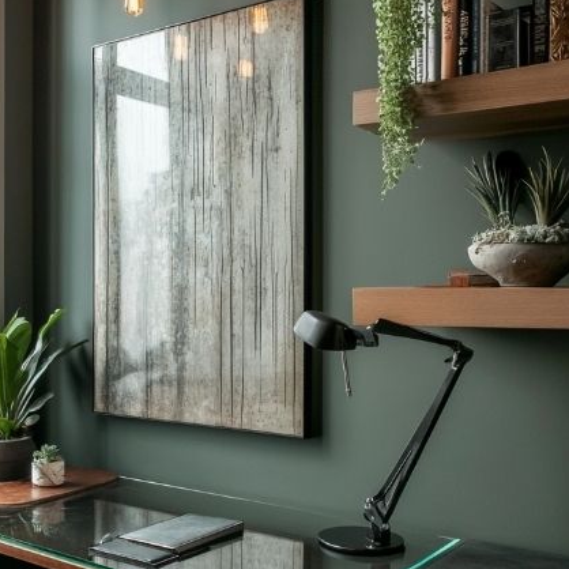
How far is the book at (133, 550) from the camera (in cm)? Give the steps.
Edges: (95, 544), (174, 560)
Physical size ≈ 18.4 cm
Size in the image = √((174 − 95)² + (560 − 544)²) = 81 px
Focal length ≈ 850 px
Depth = focal length × physical size ÷ size in the image = 850 × 18.4 ÷ 81 = 193.1 cm
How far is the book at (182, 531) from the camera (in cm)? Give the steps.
Edges: (121, 538), (243, 524)
Physical size ≈ 30.0 cm
Size in the image = √((243 − 121)² + (538 − 524)²) = 123 px
Depth = focal length × physical size ÷ size in the image = 850 × 30.0 ÷ 123 = 207.3 cm
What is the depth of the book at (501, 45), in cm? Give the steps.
Edges: (502, 10), (502, 70)
Physical size ≈ 13.3 cm
Size in the image = 70 − 10 = 60 px
Depth = focal length × physical size ÷ size in the image = 850 × 13.3 ÷ 60 = 188.4 cm
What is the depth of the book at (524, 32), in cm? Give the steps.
Edges: (525, 5), (525, 66)
Physical size ≈ 13.2 cm
Size in the image = 66 − 5 = 61 px
Depth = focal length × physical size ÷ size in the image = 850 × 13.2 ÷ 61 = 183.9 cm
